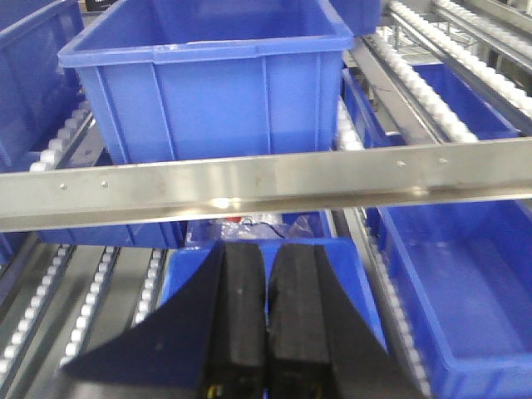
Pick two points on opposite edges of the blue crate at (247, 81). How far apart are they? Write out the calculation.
True size: about 32.9 cm
Opposite edges: (82, 81), (339, 81)
Size in the image = 339 - 82 = 257 px
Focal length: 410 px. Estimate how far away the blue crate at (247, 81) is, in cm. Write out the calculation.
Distance from the camera = focal length * true size / size in the image = 410 * 32.9 / 257 = 52.5 cm
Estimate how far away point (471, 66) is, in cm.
90.2
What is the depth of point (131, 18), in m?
0.735
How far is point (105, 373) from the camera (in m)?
0.060
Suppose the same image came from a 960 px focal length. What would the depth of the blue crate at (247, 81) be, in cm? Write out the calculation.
Distance from the camera = focal length * true size / size in the image = 960 * 32.9 / 257 = 122.9 cm
